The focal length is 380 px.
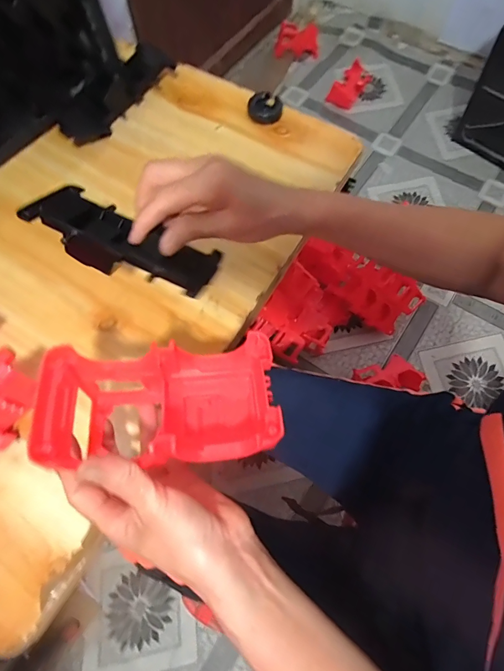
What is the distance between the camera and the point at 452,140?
47.41 inches

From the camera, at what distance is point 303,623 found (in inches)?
9.68

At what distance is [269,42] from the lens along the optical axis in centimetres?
127.5

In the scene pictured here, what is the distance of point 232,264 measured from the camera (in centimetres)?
43.0

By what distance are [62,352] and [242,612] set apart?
0.201 metres

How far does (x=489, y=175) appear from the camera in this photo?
1.150 metres

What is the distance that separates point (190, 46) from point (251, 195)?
133.5 cm

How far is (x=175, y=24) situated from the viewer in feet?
3.933

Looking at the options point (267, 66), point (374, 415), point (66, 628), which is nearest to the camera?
point (374, 415)

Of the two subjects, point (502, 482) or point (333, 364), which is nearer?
point (502, 482)

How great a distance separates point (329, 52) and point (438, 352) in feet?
3.680

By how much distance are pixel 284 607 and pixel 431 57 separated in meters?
1.682

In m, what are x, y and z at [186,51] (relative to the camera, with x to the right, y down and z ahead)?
(-0.220, -0.960, 1.295)

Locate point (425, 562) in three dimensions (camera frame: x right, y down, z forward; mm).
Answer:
(157, 206, 344)

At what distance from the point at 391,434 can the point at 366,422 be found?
3.0 centimetres

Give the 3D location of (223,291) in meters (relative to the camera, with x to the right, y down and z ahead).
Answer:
(-0.031, -0.047, 0.416)

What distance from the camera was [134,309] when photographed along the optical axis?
0.410 meters

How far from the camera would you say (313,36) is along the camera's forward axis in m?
1.316

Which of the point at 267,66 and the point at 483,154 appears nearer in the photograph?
the point at 483,154

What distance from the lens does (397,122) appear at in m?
1.228

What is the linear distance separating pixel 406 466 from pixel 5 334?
452mm

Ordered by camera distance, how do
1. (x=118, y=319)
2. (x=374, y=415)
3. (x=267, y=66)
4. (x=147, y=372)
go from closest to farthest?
(x=147, y=372) < (x=118, y=319) < (x=374, y=415) < (x=267, y=66)

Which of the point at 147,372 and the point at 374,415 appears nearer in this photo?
the point at 147,372
